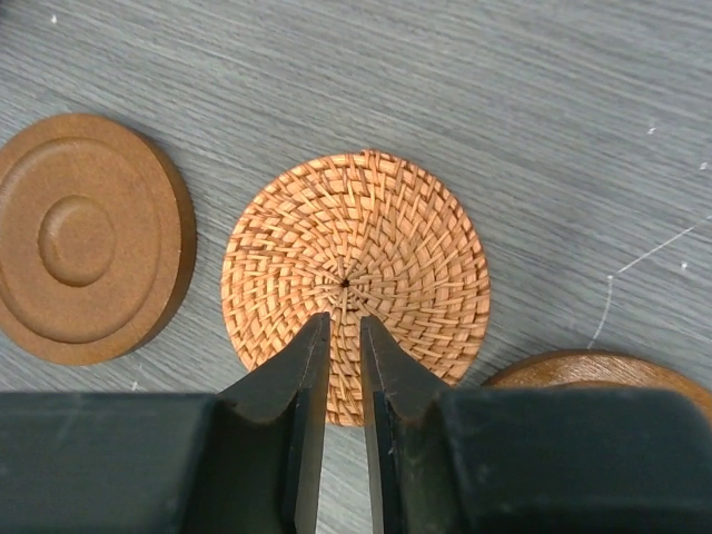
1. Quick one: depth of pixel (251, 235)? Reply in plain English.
Measured from the camera, pixel (251, 235) is 0.177m away.
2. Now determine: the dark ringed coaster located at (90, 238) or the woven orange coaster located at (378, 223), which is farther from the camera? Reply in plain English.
Looking at the dark ringed coaster located at (90, 238) and the woven orange coaster located at (378, 223), the one further back is the dark ringed coaster.
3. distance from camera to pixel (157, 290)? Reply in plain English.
Pixel (157, 290) sits 0.179m from the camera.
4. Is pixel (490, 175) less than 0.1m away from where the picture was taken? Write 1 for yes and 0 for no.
0
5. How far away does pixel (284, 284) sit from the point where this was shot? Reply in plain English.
Relative to the camera, pixel (284, 284) sits at a depth of 0.174m.
